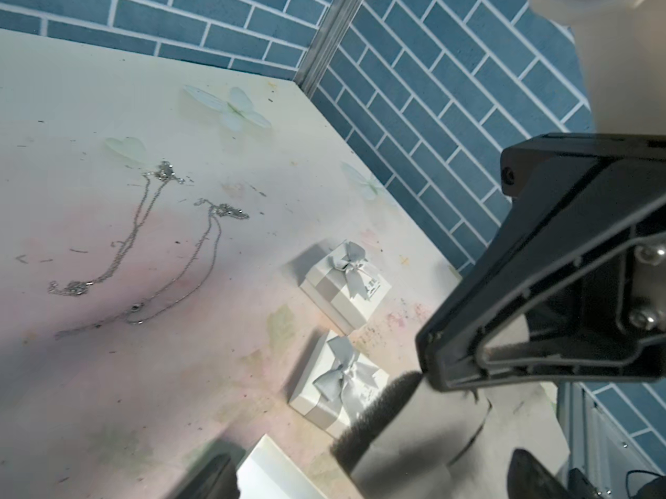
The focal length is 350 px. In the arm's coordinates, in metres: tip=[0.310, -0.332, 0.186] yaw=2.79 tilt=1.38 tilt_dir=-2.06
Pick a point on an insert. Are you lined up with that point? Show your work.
Insert: at (423, 442)
Spot straight below the gripper: (371, 456)
Error right in the picture ~ 0.011 m
Error up in the picture ~ 0.003 m
Picture right, in the arm's axes = (cos(yaw), sin(yaw)) = (cos(2.79), sin(2.79)) = (-0.939, 0.344)
Picture up, in the arm's axes = (-sin(yaw), cos(yaw)) = (-0.344, -0.939)
Move = error right * picture right + error up * picture up = 0.011 * (-0.939, 0.344) + 0.003 * (-0.344, -0.939) = (-0.011, 0.001) m
Target = tip + move = (0.310, -0.332) + (-0.011, 0.001) = (0.299, -0.331) m
Distance to move = sqrt((-0.011)**2 + 0.001**2) = 0.011 m
Lined up (within 0.02 m)? 0.011 < 0.02, so yes
